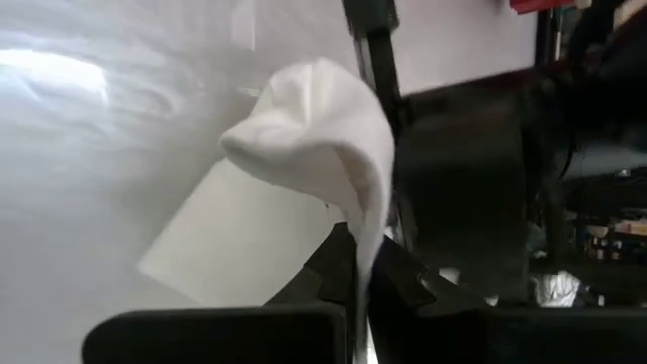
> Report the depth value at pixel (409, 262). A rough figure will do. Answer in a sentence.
It's roughly 77 millimeters from the lens.
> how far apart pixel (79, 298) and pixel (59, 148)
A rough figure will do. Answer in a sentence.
I get 75 millimeters.
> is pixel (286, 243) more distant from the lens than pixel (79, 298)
yes
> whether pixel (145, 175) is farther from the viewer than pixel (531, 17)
no
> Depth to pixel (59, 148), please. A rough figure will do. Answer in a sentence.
It's about 150 millimeters away.
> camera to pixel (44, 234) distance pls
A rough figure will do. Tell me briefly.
Estimated at 149 millimeters.
